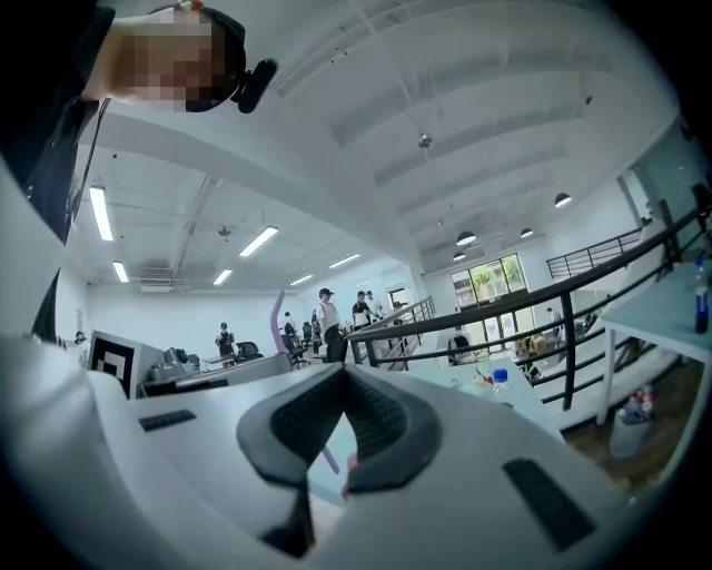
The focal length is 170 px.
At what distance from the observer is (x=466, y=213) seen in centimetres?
481.4

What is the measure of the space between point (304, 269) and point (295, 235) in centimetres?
204.2

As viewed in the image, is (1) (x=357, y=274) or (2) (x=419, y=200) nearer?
(2) (x=419, y=200)

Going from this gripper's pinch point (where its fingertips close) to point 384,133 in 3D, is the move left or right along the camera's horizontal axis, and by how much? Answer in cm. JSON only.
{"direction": "right", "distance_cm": 52.1}

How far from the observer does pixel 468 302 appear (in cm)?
548.7

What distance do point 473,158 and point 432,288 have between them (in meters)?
4.490

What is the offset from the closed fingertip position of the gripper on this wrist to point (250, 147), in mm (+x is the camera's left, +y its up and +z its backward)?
(615, 889, -670)

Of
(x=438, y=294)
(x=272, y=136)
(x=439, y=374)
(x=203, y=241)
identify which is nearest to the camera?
(x=439, y=374)

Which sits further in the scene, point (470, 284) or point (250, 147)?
point (470, 284)

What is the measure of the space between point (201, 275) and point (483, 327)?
1080.7cm

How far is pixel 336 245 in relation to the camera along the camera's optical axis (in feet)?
17.384

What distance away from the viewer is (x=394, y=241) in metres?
3.192

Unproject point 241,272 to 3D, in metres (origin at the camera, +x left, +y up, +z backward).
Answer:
(3.655, 0.357, -5.022)

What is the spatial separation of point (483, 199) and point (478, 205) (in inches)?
9.47

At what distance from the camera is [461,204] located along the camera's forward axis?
432.2 cm

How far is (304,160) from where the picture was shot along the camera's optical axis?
1.240 meters

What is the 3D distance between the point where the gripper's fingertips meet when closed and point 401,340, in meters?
2.455

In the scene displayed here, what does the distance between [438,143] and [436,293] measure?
194.94 inches

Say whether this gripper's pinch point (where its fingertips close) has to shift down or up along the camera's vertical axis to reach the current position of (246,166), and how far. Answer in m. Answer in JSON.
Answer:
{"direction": "up", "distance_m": 0.745}

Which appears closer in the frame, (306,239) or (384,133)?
(384,133)

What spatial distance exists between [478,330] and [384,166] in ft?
24.150

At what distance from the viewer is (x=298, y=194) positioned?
1162 millimetres

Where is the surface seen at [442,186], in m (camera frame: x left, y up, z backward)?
(-2.243, 2.395, -3.548)

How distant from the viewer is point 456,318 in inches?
35.61

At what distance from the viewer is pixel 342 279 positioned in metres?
5.865

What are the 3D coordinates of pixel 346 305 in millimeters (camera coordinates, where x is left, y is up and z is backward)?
(179, -763, -5604)

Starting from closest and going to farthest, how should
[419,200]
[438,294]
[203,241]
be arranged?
[203,241] < [419,200] < [438,294]
